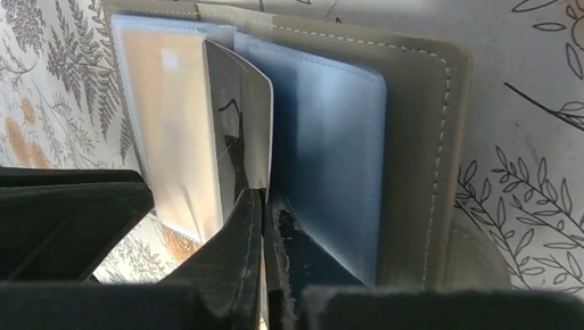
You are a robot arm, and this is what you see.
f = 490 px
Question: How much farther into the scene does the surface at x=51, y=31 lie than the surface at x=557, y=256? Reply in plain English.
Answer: That's about 0.141 metres.

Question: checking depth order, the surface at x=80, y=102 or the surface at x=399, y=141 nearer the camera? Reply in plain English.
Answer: Pretty sure it's the surface at x=399, y=141.

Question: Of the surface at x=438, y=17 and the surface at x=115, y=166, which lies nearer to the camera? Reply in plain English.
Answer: I'd say the surface at x=438, y=17.

